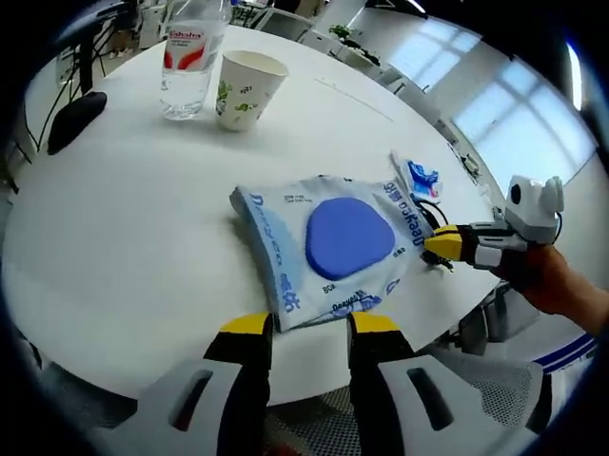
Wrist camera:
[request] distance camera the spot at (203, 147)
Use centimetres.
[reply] 16.3 cm.
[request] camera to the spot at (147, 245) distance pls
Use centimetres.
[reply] 10.5 cm.
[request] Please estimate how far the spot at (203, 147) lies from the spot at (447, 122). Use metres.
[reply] 3.185 m.
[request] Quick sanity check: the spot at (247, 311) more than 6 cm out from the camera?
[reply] Yes.
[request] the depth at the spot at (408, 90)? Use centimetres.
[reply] 128.6 cm.
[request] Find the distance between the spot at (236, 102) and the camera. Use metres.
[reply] 0.156 m.
